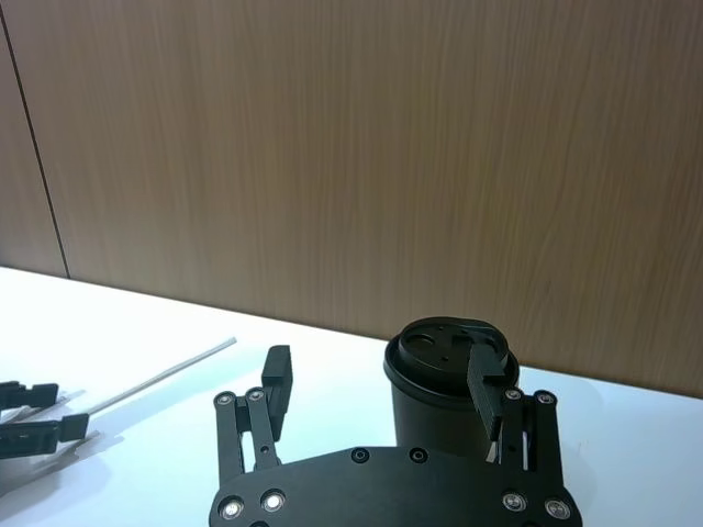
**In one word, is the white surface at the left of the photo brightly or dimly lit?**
Brightly

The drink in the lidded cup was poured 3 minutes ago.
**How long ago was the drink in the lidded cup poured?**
It was poured 3 minutes ago.

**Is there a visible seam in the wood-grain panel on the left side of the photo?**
Yes, a dark seam runs down the panel on the left.

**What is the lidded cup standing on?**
A white tabletop

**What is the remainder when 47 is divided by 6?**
The remainder is 5

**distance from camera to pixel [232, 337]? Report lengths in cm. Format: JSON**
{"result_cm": 46.8}

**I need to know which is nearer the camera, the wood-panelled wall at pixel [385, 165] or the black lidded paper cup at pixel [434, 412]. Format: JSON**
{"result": "black lidded paper cup"}

